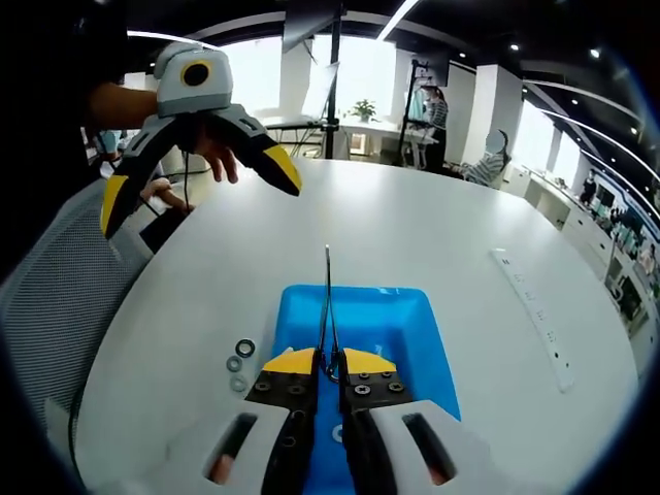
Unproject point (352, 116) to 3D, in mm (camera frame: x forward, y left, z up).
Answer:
(2642, -296, 1927)

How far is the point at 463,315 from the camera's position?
0.22 meters

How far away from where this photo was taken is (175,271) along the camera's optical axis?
0.787 ft

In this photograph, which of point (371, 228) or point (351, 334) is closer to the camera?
point (351, 334)

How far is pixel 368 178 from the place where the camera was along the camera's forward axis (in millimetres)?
552

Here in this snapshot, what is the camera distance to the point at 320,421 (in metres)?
0.13

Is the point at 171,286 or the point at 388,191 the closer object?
the point at 171,286

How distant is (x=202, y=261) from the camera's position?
261 mm

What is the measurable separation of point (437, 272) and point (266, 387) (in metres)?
0.27

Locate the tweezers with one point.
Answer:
(328, 299)

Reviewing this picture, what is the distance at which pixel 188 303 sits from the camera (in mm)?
205

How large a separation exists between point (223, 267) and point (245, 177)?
1.124 feet

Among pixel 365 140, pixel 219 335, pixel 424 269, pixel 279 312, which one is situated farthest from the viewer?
pixel 365 140

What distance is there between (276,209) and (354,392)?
1.164ft

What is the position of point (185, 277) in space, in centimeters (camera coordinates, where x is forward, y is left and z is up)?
(23.4, 18.8, -3.3)

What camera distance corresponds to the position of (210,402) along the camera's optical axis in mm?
129

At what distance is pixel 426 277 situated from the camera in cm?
26.9

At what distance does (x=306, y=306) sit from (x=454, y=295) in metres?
0.19
